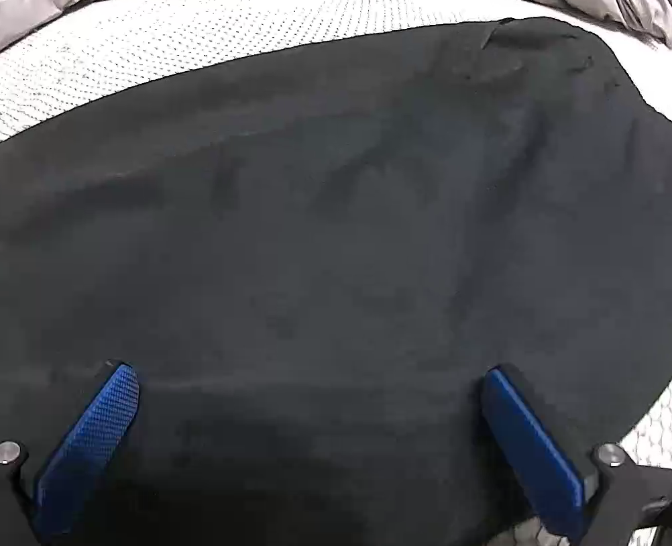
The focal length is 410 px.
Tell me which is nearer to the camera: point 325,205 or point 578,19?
point 325,205

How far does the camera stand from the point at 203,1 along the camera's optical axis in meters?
0.38

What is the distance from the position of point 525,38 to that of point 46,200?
0.34 metres

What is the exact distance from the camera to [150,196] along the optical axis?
155 mm

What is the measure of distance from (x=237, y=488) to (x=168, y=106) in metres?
0.18

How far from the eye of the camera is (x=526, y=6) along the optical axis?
0.48 metres

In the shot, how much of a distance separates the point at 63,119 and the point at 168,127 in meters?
0.07

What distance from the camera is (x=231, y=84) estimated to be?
19.8cm

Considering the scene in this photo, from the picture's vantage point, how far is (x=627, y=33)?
49.0 cm

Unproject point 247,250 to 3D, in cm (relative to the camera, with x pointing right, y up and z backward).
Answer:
(-3.3, 0.8, -15.3)

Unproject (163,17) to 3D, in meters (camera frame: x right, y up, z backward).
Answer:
(-0.181, 0.273, -0.353)

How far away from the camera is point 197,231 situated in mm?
154

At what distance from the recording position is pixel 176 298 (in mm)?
141

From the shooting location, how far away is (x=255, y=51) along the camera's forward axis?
0.991ft

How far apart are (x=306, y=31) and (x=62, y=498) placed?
0.38 metres

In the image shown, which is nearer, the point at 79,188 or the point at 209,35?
the point at 79,188

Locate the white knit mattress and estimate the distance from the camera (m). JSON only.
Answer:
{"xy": [200, 33], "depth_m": 0.322}

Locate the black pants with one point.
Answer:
(294, 254)
